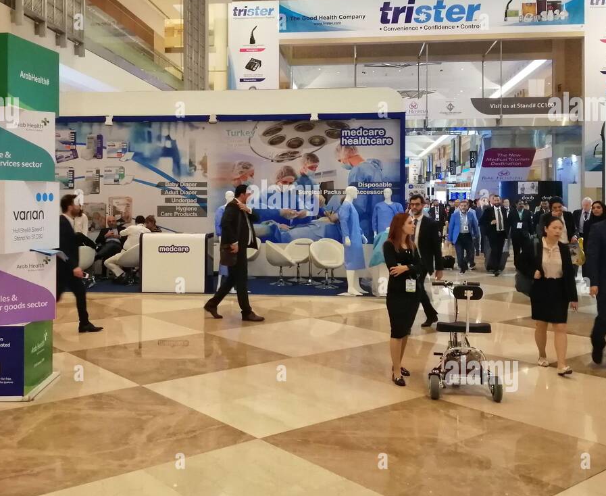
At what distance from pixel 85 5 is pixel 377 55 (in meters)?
10.1

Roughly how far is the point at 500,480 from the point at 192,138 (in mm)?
8929

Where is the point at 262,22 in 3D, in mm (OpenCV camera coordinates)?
(-1194, -6626, 18159)

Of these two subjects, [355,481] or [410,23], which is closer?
[355,481]

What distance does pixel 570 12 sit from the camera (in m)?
17.3

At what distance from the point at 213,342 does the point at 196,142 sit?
5659 millimetres

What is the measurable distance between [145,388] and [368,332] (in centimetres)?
291

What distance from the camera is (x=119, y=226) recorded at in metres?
11.1

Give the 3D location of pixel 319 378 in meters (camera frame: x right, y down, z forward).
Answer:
(0.13, 1.03, 4.97)

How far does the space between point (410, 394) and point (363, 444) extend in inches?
44.2

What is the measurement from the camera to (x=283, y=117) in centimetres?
1057

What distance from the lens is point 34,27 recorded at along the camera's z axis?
10167 millimetres

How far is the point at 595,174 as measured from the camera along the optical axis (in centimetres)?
1713

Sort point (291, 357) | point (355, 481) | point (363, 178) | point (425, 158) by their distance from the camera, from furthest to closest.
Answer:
point (425, 158) > point (363, 178) > point (291, 357) > point (355, 481)

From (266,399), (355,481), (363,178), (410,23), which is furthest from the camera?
(410,23)

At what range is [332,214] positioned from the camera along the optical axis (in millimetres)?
10713

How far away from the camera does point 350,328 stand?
7.02 meters

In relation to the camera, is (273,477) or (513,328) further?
(513,328)

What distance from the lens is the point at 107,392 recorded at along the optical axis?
176 inches

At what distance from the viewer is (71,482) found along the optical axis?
9.79 feet

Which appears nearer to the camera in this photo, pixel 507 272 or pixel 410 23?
pixel 507 272

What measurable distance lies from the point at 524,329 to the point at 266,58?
1301 centimetres

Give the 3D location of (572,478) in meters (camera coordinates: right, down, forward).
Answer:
(1.33, 1.14, 3.17)
